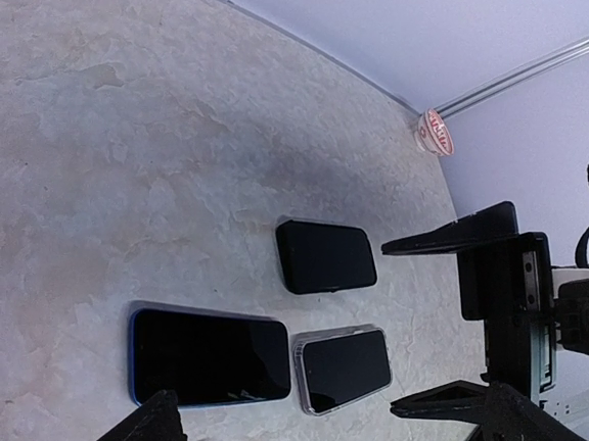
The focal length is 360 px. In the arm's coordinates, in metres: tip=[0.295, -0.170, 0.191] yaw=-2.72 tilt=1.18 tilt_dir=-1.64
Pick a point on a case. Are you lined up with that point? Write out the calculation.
Case: at (303, 339)
Spot straight below the gripper: (130, 399)
Error right in the image ≈ 0.162 m
Error up in the image ≈ 0.073 m
Image right, in the arm's axes = (cos(yaw), sin(yaw)) = (cos(-2.72), sin(-2.72)) = (-0.912, -0.409)
Image up, in the arm's axes = (-sin(yaw), cos(yaw)) = (0.409, -0.912)
Move = error right * image right + error up * image up = 0.162 * (-0.912, -0.409) + 0.073 * (0.409, -0.912) = (-0.118, -0.133) m
Goal = tip + move = (0.295, -0.170) + (-0.118, -0.133) = (0.177, -0.303) m
Distance to move = sqrt((-0.118)^2 + (-0.133)^2) = 0.178 m
Lined up (within 0.02 m)? 0.178 >= 0.02, so no
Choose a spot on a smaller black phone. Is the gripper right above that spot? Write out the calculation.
Smaller black phone: at (342, 364)
Spot straight below the gripper: (130, 399)
Error right in the image ≈ 0.210 m
Error up in the image ≈ 0.051 m
Image right, in the arm's axes = (cos(yaw), sin(yaw)) = (cos(-2.72), sin(-2.72)) = (-0.912, -0.409)
Image up, in the arm's axes = (-sin(yaw), cos(yaw)) = (0.409, -0.912)
Move = error right * image right + error up * image up = 0.210 * (-0.912, -0.409) + 0.051 * (0.409, -0.912) = (-0.171, -0.132) m
Goal = tip + move = (0.295, -0.170) + (-0.171, -0.132) = (0.124, -0.302) m
Distance to move = sqrt((-0.171)^2 + (-0.132)^2) = 0.216 m
Lined up (within 0.02 m)? 0.216 >= 0.02, so no
